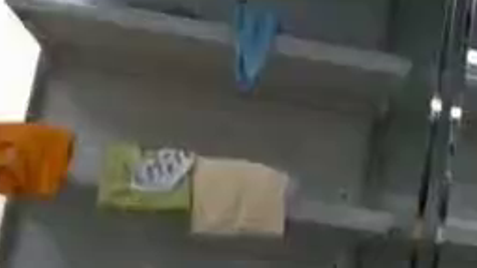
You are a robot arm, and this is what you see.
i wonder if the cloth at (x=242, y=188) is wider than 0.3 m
No
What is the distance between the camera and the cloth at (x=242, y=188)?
1.26 m
